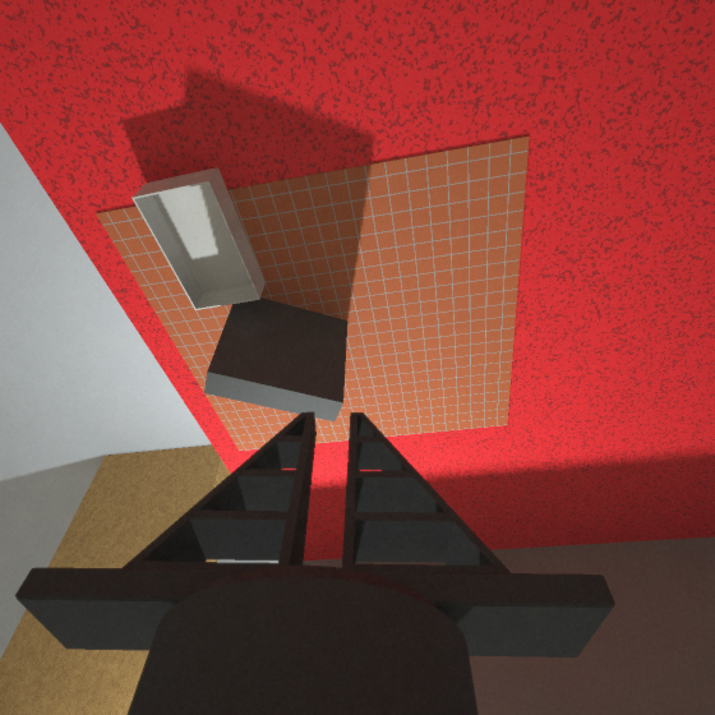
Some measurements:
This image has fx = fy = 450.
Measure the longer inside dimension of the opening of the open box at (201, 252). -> about 11.7 cm
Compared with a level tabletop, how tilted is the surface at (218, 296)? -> about 89°
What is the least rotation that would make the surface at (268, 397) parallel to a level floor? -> about 0°
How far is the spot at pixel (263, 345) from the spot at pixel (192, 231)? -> about 12.8 cm
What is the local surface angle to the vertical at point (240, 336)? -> about 0°
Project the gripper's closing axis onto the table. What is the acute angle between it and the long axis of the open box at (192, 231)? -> about 79°
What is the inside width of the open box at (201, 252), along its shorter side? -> about 6.7 cm
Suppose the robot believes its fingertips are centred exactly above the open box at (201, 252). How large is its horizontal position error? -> about 17.5 cm
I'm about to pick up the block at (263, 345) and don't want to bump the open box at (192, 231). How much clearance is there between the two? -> about 0.5 cm
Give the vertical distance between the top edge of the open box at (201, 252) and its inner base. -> about 2.9 cm
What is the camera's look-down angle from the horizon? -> about 47°
